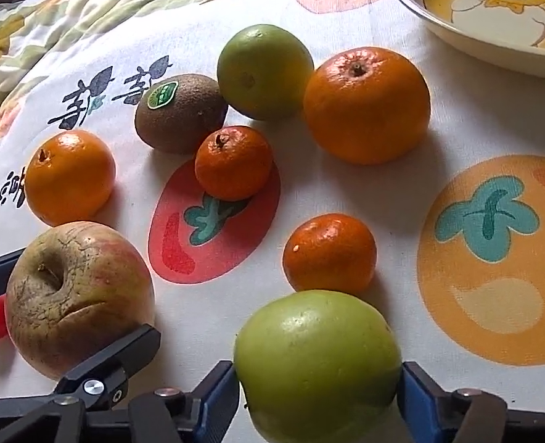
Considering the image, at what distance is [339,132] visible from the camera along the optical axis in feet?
0.652

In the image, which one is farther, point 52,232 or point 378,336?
point 52,232

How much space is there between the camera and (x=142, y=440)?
75 millimetres

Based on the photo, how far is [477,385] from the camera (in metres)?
0.149

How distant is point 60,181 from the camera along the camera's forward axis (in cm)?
24.6

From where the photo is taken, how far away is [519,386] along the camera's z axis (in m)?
0.142

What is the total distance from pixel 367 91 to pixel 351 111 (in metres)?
0.011

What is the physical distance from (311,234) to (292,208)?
0.153 feet

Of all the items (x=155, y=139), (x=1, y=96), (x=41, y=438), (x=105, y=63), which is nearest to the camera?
(x=41, y=438)

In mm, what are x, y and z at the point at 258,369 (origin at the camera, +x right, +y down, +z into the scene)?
(-4, 41, 124)

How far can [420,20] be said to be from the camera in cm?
26.4

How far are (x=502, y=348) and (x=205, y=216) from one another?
0.158 m

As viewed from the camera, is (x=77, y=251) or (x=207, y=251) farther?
(x=207, y=251)

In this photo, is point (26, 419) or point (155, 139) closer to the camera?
point (26, 419)

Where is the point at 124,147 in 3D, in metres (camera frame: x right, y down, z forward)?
(-0.103, -0.052, 0.305)

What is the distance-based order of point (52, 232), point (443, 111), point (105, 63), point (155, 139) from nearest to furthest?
point (52, 232) → point (443, 111) → point (155, 139) → point (105, 63)

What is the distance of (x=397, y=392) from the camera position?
4.98 inches

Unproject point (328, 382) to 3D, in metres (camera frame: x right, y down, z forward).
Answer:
(0.015, 0.042, 0.116)

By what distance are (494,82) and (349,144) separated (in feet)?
0.309

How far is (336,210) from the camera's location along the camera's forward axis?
21.3 centimetres

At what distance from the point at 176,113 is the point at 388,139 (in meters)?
0.117

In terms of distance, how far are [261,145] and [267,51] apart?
50 millimetres

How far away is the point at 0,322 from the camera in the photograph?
247 millimetres
